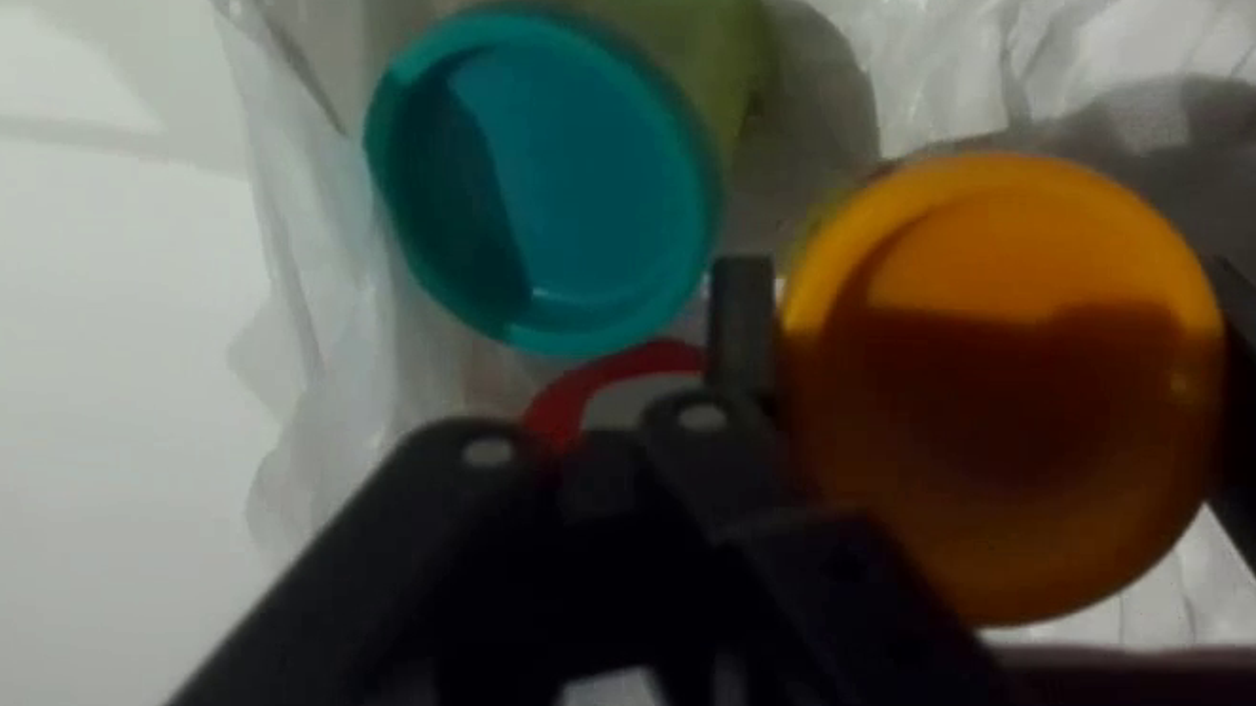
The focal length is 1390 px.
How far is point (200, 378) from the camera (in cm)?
31.4
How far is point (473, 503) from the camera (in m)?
0.110
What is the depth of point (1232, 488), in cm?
14.9
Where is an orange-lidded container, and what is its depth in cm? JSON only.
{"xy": [1002, 382], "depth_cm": 14.9}
